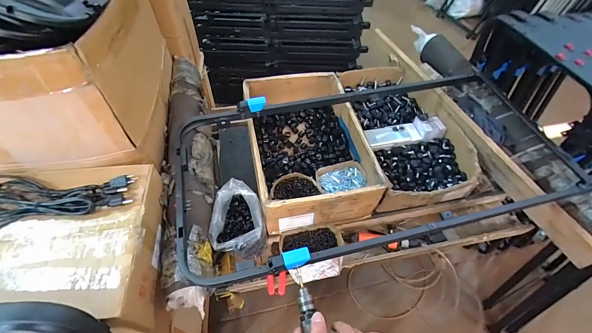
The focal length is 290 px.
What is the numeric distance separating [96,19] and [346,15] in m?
1.340

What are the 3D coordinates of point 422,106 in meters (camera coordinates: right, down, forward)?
(0.502, -0.237, 1.154)

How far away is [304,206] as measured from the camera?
76.5 cm

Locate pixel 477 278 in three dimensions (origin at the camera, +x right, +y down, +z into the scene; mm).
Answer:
(971, 598, 1553)

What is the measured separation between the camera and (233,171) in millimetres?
1055

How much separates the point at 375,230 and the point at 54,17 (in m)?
0.912

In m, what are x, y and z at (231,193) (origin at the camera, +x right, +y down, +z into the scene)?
(-0.177, 0.074, 0.794)

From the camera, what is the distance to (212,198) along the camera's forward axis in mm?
782

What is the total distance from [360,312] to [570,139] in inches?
39.86

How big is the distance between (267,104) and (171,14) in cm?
44.7

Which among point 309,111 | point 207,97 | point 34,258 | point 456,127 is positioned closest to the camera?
point 34,258

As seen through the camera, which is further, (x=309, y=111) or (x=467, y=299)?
(x=467, y=299)

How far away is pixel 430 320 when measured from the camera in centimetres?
142.5

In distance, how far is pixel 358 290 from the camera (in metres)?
1.472

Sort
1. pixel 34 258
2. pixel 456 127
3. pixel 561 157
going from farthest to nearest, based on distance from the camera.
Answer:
pixel 456 127 → pixel 561 157 → pixel 34 258

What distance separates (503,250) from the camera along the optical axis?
159.7 centimetres

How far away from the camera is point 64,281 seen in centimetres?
54.2

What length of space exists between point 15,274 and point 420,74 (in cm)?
129.4

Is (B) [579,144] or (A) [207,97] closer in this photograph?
(B) [579,144]

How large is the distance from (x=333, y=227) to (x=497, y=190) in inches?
24.81

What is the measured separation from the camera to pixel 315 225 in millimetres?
867

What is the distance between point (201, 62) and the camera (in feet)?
4.718

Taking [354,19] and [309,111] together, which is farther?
[354,19]
